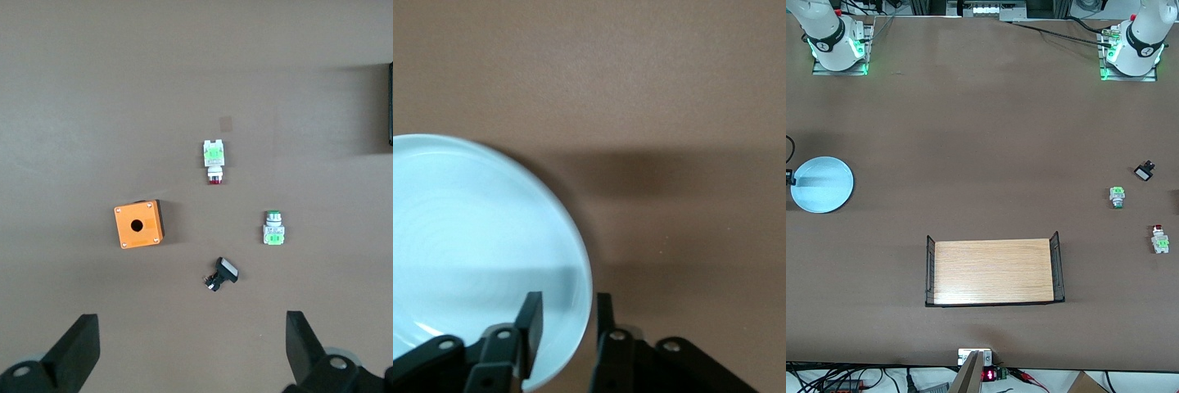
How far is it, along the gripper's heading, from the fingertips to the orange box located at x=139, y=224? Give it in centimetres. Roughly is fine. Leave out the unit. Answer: 41
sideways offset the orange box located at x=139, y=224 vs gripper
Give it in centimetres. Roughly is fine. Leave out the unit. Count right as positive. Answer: -13
